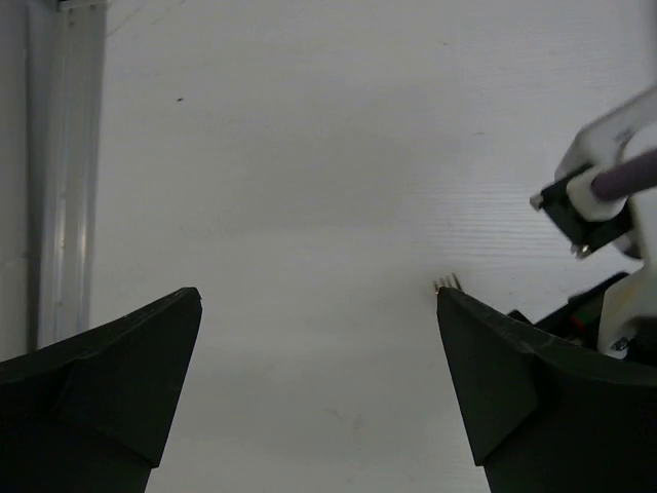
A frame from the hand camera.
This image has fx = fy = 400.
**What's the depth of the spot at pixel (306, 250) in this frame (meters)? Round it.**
Around 0.38 m.

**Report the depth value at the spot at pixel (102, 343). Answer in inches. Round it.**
Somewhere near 4 in.

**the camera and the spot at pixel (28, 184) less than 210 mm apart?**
no

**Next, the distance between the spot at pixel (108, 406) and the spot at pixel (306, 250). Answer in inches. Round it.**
That's roughly 12 in.

